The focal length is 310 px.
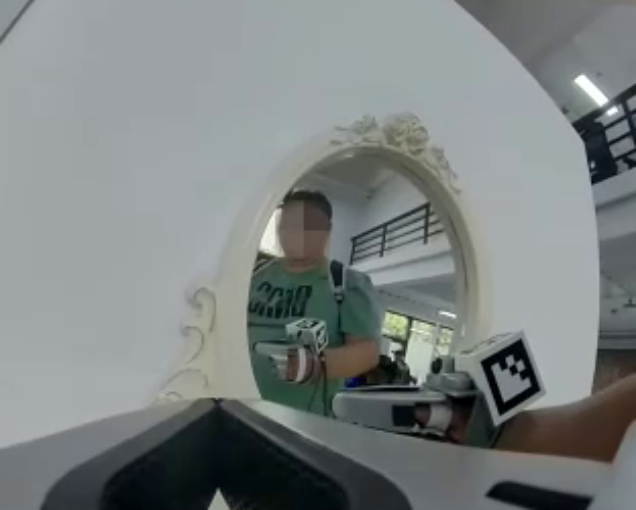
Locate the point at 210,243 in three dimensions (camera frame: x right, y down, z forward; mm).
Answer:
(-171, -18, 476)

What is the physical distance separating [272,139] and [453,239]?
1.326 feet

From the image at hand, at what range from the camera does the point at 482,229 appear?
0.686m

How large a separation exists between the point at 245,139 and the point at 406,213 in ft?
1.118

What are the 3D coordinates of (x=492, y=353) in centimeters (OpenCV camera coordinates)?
(16.3, 8.9, 27.7)

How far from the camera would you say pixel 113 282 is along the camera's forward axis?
1.357 ft

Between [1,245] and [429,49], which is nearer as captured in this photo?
[1,245]

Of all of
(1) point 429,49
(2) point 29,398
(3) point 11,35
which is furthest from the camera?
(1) point 429,49

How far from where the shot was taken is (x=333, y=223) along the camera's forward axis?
574mm

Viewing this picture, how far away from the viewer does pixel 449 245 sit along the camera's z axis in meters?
0.632

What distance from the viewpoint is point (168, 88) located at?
503mm

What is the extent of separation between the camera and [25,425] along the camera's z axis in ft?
1.050

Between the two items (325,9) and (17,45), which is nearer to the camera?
(17,45)

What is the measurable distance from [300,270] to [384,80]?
1.594ft

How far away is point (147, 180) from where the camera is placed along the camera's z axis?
1.511ft

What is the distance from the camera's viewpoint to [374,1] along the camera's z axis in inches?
29.19

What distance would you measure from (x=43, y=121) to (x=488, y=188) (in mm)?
974

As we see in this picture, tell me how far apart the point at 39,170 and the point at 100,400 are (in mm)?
428

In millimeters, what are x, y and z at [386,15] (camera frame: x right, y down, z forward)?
(222, -643, 740)

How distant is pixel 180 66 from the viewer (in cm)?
52.0

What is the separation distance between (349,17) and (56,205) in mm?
810

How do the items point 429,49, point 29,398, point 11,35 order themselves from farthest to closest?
1. point 429,49
2. point 11,35
3. point 29,398

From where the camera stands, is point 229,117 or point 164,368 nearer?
point 164,368
